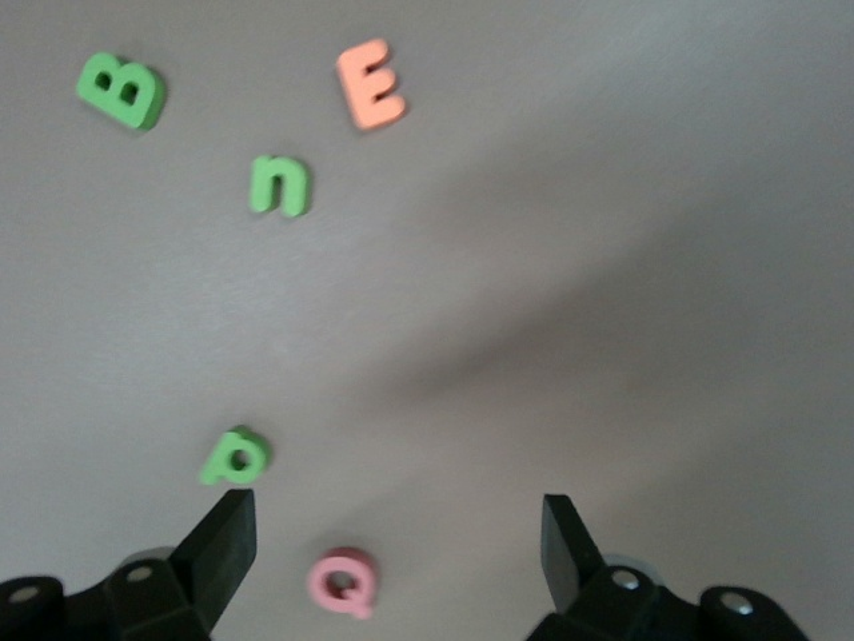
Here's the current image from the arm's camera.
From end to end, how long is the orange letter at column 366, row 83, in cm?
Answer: 3.3 centimetres.
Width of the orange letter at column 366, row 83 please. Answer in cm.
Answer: 2.3 centimetres.
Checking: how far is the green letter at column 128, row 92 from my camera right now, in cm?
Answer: 22.4 centimetres.
